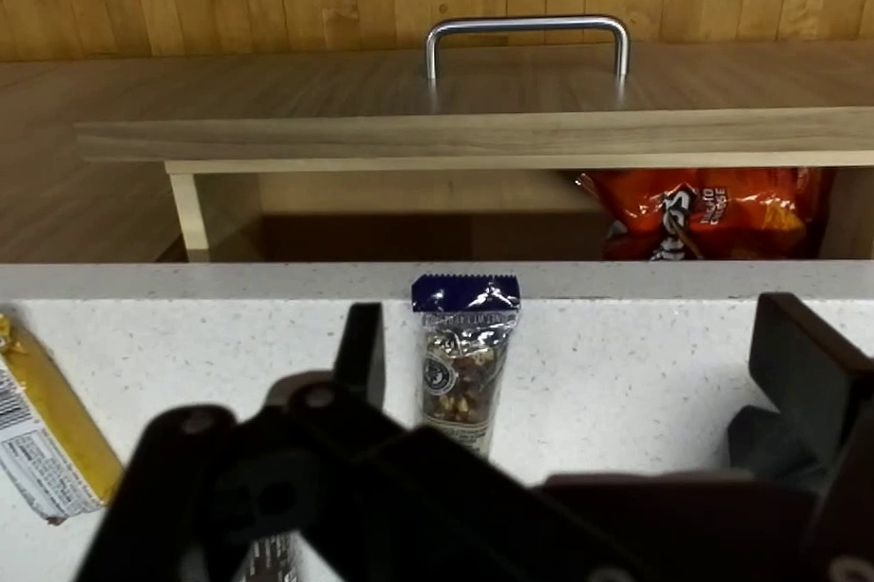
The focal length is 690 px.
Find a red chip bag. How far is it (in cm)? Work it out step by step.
Pixel: (708, 207)
Opposite edges: (610, 216), (823, 213)
Apparent size = sqrt((823 - 610)^2 + (216 - 213)^2) = 213 px
Actual size ≈ 11.8 cm
Depth = focal length * actual size / apparent size = 690 * 11.8 / 213 = 38.2 cm
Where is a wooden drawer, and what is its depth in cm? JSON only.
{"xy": [547, 134], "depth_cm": 31.2}
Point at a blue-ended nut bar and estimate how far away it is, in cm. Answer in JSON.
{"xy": [462, 379], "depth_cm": 29.7}
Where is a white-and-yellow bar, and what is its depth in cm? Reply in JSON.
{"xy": [33, 430], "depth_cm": 32.0}
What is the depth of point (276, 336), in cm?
31.5
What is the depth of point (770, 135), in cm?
30.5
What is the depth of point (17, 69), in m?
1.012
